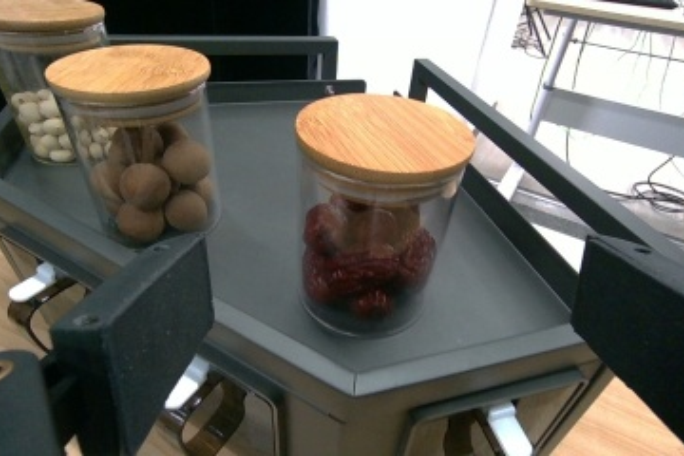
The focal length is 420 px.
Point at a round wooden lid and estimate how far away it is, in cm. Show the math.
Pixel: (379, 137)
Edge pixels: (298, 132), (474, 147)
Size in pixels = √((474 - 298)² + (147 - 132)²) = 177 px
Actual size ≈ 5.7 cm
Depth = focal length · actual size / size in pixels = 420 · 5.7 / 177 = 13.5 cm
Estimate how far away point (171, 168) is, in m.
0.179
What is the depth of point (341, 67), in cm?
201.3
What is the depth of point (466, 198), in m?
0.253
